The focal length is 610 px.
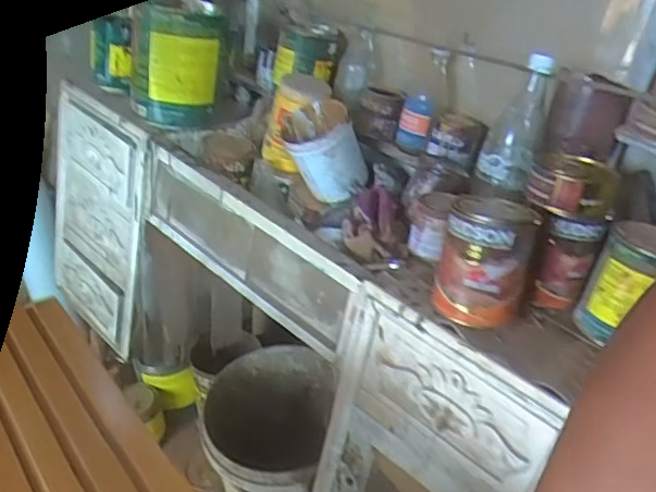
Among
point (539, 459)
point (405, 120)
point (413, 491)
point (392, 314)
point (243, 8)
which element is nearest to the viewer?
point (539, 459)

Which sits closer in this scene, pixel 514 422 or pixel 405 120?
pixel 514 422

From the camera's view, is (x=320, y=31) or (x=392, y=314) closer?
(x=392, y=314)

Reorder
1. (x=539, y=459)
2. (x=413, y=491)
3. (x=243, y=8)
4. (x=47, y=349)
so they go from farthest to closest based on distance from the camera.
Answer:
(x=243, y=8) → (x=413, y=491) → (x=539, y=459) → (x=47, y=349)

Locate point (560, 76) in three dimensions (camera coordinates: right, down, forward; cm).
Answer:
(31.1, -22.6, 81.5)

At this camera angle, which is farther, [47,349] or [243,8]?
[243,8]

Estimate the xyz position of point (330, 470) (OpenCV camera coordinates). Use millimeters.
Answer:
(3, 350, 953)

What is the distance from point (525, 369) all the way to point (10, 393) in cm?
53.7

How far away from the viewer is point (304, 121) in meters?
1.030

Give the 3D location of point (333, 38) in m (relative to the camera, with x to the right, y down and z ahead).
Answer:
(0.009, -0.359, 1.059)

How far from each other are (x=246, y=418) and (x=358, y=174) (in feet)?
1.836

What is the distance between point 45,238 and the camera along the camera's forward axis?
164.6cm

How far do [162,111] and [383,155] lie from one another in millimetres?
410

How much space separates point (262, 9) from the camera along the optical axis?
3.993ft

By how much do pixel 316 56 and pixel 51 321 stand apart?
2.200 feet

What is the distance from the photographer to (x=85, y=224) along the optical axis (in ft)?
4.414

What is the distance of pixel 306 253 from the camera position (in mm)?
898

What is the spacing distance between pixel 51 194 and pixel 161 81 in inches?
28.23

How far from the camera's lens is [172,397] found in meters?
1.547

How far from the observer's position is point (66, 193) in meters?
1.349

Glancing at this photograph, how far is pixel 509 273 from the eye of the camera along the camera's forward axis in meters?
0.702

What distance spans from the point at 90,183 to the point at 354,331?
704 millimetres

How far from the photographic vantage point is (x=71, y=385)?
60.1 cm
